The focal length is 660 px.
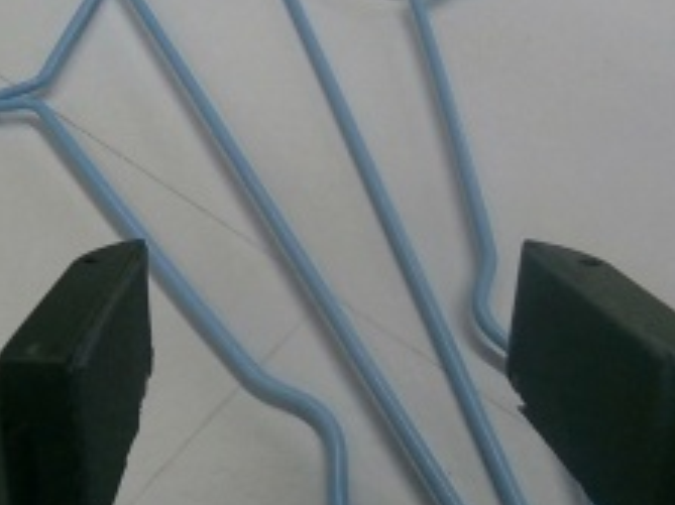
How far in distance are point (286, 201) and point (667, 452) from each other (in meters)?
0.143

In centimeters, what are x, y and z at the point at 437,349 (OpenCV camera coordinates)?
(2.5, 2.5, 17.5)

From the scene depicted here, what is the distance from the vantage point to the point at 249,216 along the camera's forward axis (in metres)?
0.198

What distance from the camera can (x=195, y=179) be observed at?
0.672 feet

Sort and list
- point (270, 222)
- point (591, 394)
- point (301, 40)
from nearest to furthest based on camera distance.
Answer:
point (591, 394), point (270, 222), point (301, 40)

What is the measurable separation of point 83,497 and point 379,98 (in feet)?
0.622

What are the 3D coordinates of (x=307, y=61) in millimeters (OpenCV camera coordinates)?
(-12, -71, 244)

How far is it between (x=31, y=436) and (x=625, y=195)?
19.5cm

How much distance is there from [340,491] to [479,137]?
0.128 metres

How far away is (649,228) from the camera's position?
8.11 inches

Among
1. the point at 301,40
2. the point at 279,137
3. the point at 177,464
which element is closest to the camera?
the point at 177,464

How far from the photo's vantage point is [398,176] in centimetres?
21.2

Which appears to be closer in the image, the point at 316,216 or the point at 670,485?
the point at 670,485

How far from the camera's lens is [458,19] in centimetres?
26.4

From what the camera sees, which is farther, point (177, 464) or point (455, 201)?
point (455, 201)

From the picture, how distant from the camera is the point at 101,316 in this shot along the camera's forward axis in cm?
7.3

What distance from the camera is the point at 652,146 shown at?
22.8cm

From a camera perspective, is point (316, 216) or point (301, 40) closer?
point (316, 216)

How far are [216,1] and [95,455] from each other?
23.1 cm

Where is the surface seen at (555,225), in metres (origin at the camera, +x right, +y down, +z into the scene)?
(0.065, -0.008, 0.205)

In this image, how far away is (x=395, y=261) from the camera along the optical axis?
0.630ft

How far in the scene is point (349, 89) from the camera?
236 mm

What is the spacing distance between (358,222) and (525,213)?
0.051 m
